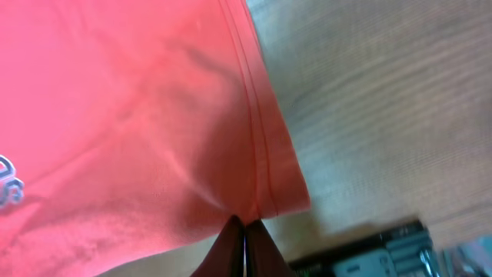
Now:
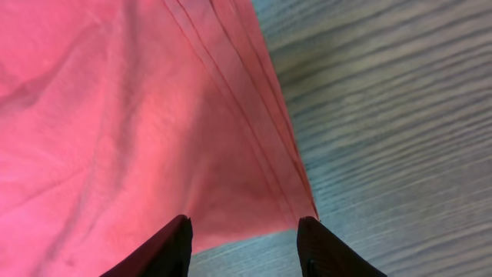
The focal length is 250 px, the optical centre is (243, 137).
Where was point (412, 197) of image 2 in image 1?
[326, 36]
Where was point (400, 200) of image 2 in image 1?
[318, 39]
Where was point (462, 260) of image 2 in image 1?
[369, 91]
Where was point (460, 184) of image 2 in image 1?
[357, 24]
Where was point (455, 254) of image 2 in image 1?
[363, 85]
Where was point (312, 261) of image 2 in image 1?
on the gripper
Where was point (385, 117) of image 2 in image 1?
out of view
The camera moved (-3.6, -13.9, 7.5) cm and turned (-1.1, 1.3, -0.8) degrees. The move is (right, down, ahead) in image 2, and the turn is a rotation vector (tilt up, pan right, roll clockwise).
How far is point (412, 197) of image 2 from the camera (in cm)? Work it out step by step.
In image 1: (326, 36)
Lens distortion: small
Corrected for the turn = (326, 36) rotated by (1.1, -1.3, 0.8) degrees = (322, 32)
Disparity in y = 32 - 197 = -165 px
Pixels from centre = 32 - 137 = -105 px
Depth = (focal length · move down - pixels from centre · move ahead) / disparity = (250 · (-13.9) - (-105) · 7.5) / (-165) = (-3475 - (-787.5)) / (-165) = -2687.5 / (-165) = 16.3 cm
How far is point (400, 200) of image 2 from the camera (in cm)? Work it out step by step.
In image 1: (318, 39)
Lens distortion: small
Corrected for the turn = (318, 39) rotated by (1.1, -1.3, 0.8) degrees = (314, 35)
Disparity in y = 35 - 200 = -165 px
Pixels from centre = 35 - 137 = -102 px
Depth = (focal length · move down - pixels from centre · move ahead) / disparity = (250 · (-13.9) - (-102) · 7.5) / (-165) = (-3475 - (-765)) / (-165) = -2710 / (-165) = 16.4 cm
